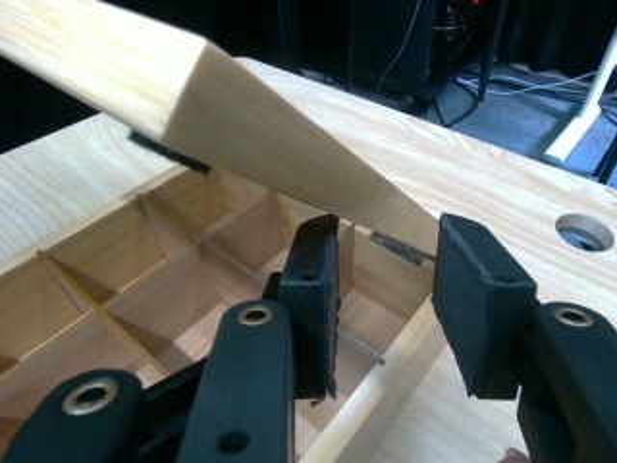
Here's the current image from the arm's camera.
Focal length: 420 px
Estimate how far from the lens the surface at <438, 81> is. Measure in centimeters.
Answer: 168.8
distance camera the surface at <488, 317>
Measure in centimeters.
Answer: 7.1
How far away does the surface at <89, 431> sit from the point where this was shot? Measure in centimeters.
Answer: 5.1
Say how far the surface at <544, 394> is from the surface at <438, 81>. Measure in centimeters.
Answer: 181.9
Report the depth value at the surface at <122, 224>. Measure in centimeters.
Answer: 30.6
Find how much deeper the surface at <538, 108> is than the surface at <544, 394> in this image. Measure in centimeters.
Answer: 164.8
In this photo, does the surface at <442, 87> lie less than 74cm from the point the shot was taken from?
Answer: no
How far is the surface at <442, 87> located from the surface at <488, 317>? Measure in centimeters.
Answer: 185.9
